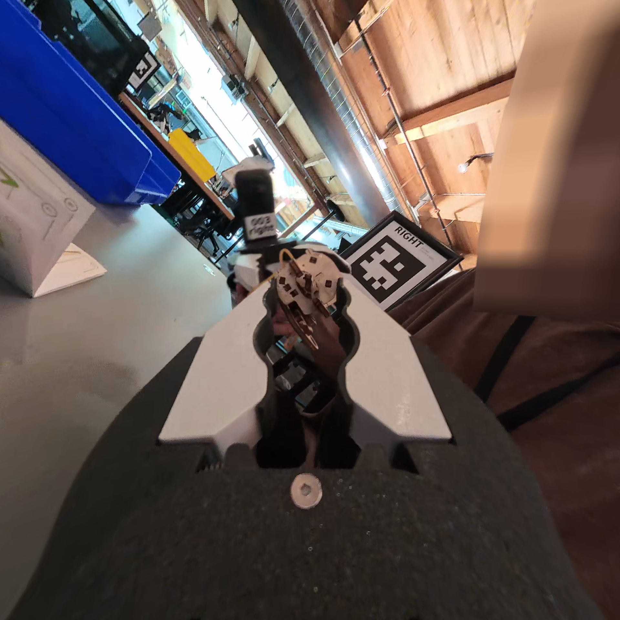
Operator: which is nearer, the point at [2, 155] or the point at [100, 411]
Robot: the point at [2, 155]
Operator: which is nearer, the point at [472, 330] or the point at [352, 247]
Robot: the point at [472, 330]
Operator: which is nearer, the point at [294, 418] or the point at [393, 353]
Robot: the point at [393, 353]
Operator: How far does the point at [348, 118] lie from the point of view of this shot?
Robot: 133.8 inches
